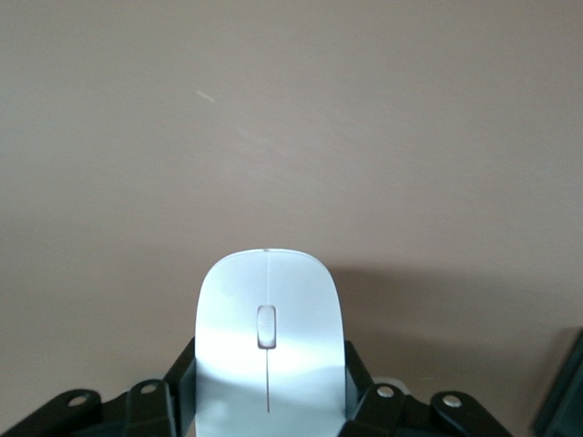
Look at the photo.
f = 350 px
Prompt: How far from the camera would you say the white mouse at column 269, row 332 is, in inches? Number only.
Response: 5.4

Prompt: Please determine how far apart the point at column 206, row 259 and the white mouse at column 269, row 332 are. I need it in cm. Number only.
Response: 13.5

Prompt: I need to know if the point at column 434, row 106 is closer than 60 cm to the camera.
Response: Yes

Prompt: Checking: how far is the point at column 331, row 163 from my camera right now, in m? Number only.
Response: 0.248

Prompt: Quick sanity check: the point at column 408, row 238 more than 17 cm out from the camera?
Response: Yes

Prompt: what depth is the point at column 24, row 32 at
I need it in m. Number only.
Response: 0.268

